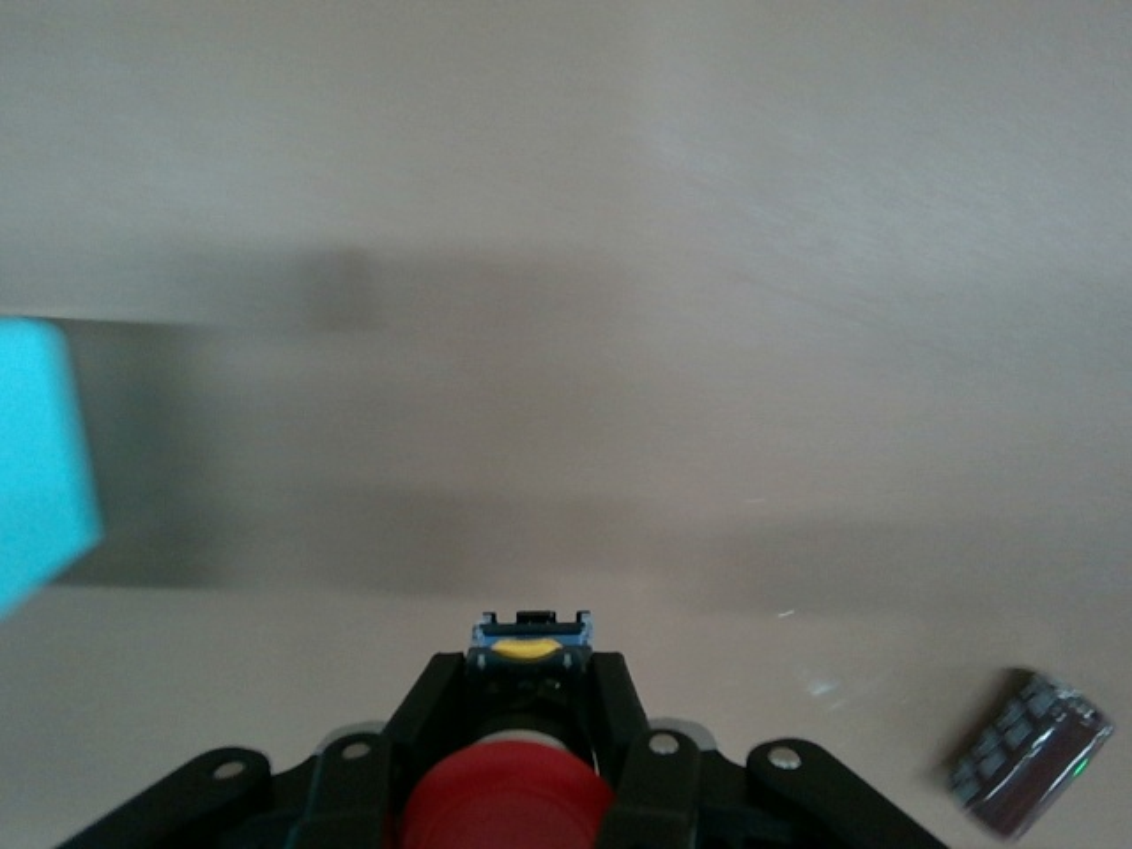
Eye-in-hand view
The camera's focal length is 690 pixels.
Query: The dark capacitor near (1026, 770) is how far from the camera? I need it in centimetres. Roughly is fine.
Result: 27 cm
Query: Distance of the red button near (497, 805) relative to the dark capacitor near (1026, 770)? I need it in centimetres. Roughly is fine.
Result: 26 cm
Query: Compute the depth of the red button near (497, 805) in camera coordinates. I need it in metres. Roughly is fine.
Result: 0.11 m
